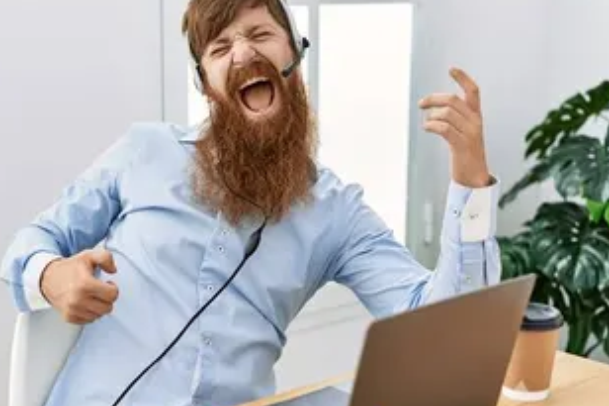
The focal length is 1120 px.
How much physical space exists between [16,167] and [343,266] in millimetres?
880

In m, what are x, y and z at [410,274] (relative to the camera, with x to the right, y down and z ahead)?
(0.17, 0.12, 1.87)

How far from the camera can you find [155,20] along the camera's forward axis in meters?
2.64

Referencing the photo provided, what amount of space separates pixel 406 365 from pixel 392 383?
0.02 meters

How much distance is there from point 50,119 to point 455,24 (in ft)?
4.76

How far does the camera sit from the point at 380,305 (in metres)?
1.88

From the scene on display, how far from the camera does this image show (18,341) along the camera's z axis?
1.65 m

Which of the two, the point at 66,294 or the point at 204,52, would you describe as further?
the point at 204,52

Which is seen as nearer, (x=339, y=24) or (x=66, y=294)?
(x=66, y=294)

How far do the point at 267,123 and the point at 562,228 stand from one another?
58.3 inches

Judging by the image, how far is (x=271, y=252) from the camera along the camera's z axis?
186cm

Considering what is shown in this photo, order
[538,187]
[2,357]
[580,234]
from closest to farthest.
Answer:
[2,357]
[580,234]
[538,187]

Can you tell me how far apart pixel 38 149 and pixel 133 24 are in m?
0.38

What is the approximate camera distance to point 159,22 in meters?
2.65

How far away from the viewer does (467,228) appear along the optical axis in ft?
5.40

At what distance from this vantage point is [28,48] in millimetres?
2418

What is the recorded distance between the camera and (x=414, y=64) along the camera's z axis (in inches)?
133

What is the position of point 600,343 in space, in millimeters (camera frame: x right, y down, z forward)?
(852, 408, 3301)

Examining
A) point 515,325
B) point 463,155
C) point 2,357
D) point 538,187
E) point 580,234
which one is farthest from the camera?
point 538,187

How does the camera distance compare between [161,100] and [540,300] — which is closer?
[161,100]

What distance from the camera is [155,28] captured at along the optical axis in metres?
2.65

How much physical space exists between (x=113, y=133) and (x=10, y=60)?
315 mm

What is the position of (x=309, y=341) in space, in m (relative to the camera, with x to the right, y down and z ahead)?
(0.01, 0.39, 3.16)
